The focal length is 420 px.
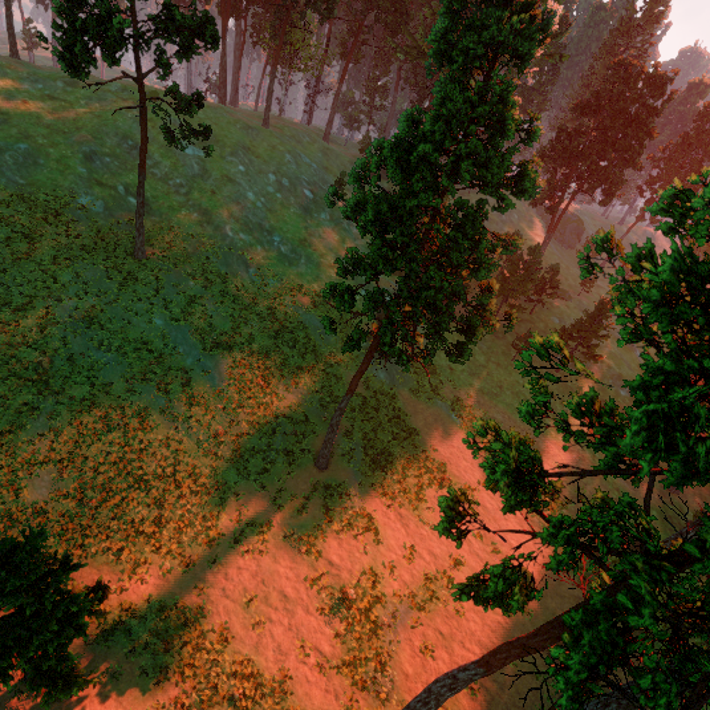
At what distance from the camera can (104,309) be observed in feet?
91.0

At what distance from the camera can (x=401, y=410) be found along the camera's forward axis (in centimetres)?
3387

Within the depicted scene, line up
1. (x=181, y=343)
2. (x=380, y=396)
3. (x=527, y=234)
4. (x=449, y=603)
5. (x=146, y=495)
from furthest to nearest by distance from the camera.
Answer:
(x=527, y=234), (x=380, y=396), (x=181, y=343), (x=449, y=603), (x=146, y=495)

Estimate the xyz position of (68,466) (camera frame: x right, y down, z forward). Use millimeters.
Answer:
(-15054, 5863, 21097)

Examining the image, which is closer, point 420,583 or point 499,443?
point 499,443

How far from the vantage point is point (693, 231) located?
6.50m

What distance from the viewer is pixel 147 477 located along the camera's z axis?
22.5 m

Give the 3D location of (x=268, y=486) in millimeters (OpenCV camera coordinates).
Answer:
(-5320, 8063, 25297)

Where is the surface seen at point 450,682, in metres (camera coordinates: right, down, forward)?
(3.39, 11.77, 14.92)

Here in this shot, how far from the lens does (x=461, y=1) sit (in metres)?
13.7

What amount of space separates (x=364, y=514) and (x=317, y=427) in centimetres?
685

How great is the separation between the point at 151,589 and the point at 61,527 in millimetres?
5395

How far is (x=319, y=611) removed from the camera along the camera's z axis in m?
20.7

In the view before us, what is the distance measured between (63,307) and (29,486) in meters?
11.8

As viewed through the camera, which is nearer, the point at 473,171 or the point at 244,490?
the point at 473,171

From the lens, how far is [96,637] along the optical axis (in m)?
16.8

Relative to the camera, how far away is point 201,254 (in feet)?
117

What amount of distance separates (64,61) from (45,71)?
30.6 m

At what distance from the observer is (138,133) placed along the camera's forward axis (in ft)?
132

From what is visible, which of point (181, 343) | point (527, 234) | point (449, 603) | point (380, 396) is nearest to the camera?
point (449, 603)

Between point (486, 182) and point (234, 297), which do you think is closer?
point (486, 182)

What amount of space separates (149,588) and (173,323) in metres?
17.2

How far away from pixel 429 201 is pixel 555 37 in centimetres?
5185
